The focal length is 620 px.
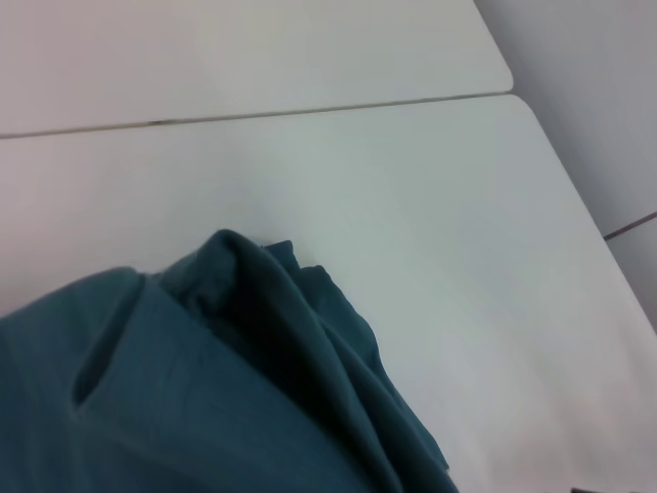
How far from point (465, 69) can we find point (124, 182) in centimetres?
43.2

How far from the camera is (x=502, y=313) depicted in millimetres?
552

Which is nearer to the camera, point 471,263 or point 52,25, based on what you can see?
point 52,25

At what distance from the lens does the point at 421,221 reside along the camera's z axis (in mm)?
542

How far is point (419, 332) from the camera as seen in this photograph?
1.601 feet

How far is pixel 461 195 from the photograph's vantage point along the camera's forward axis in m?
0.59

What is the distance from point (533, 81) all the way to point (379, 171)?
31.0cm

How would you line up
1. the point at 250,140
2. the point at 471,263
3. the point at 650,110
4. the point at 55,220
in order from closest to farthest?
the point at 55,220, the point at 250,140, the point at 471,263, the point at 650,110

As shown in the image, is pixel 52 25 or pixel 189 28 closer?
pixel 52 25

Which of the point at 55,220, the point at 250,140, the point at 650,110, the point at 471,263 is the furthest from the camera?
the point at 650,110

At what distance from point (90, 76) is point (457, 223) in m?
0.33

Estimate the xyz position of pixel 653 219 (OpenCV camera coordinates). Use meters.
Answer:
(0.361, -0.034, 0.689)

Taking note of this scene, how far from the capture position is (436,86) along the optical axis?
642 millimetres

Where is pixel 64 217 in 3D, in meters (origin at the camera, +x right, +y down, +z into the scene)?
(-0.150, -0.020, 0.368)

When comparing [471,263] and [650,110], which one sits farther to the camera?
[650,110]

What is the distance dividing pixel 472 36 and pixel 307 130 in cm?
32.1

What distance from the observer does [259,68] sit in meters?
0.51

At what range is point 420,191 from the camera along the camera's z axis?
22.00 inches

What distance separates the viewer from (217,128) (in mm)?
458

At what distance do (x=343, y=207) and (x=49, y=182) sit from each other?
0.712 feet

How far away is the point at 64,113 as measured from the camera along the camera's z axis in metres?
0.40

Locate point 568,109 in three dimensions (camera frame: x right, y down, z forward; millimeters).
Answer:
(281, -162, 721)

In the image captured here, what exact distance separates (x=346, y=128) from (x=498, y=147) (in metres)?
0.20
